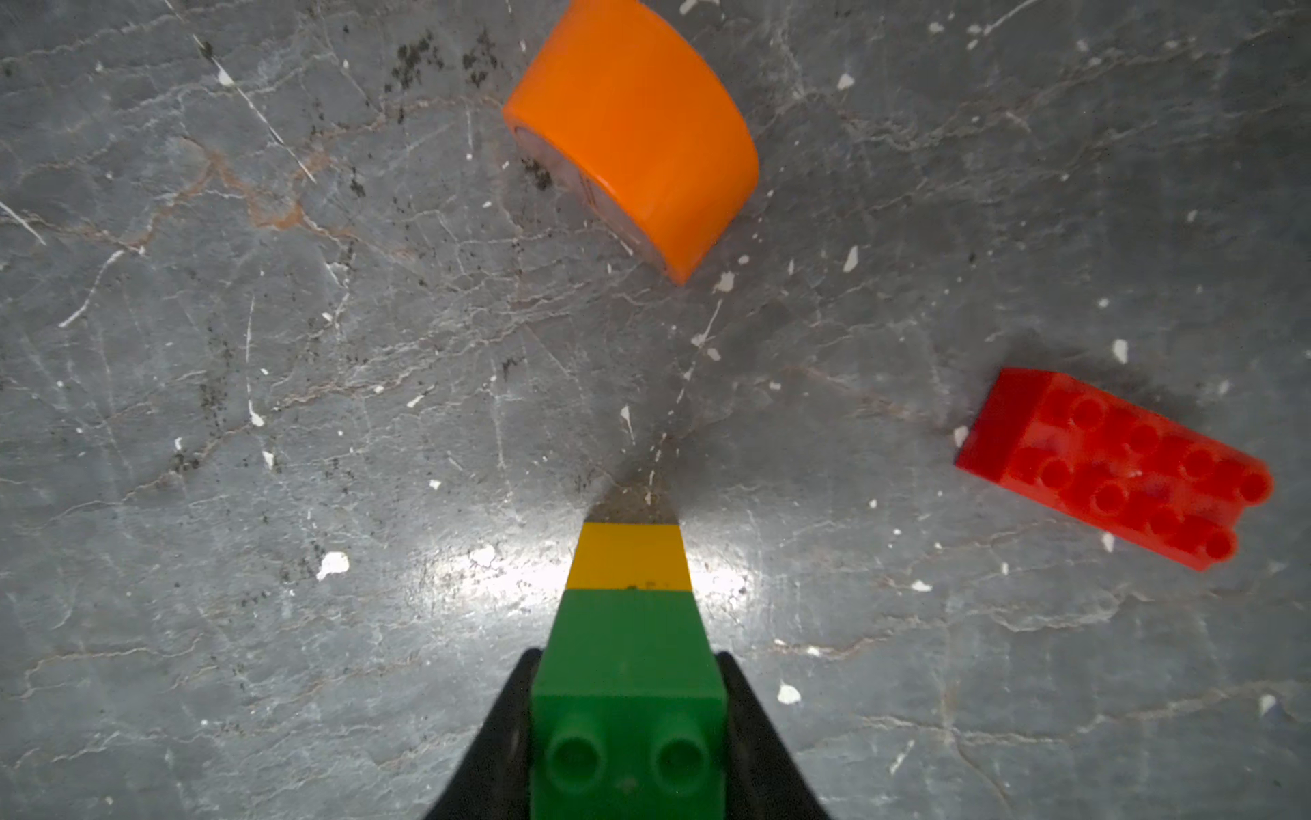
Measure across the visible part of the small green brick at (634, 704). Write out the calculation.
Actual size ~ 3.2 cm
Opposite edges: (531, 704), (726, 704)
Size in the image = 726 - 531 = 195 px
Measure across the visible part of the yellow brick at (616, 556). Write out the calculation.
Actual size ~ 3.1 cm
Opposite edges: (574, 556), (685, 558)
Size in the image = sqrt((685 - 574)**2 + (558 - 556)**2) = 111 px
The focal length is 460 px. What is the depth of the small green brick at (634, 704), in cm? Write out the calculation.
Distance from the camera = focal length * actual size / size in the image = 460 * 3.2 / 195 = 7.5 cm
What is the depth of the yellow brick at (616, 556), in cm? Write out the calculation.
Distance from the camera = focal length * actual size / size in the image = 460 * 3.1 / 111 = 12.8 cm
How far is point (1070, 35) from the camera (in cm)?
12.6
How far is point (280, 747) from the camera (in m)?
0.167
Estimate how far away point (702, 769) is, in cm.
7.1
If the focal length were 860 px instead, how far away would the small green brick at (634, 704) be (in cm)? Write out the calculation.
Distance from the camera = focal length * actual size / size in the image = 860 * 3.2 / 195 = 14.1 cm
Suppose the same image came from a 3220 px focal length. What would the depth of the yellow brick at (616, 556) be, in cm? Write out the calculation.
Distance from the camera = focal length * actual size / size in the image = 3220 * 3.1 / 111 = 89.9 cm
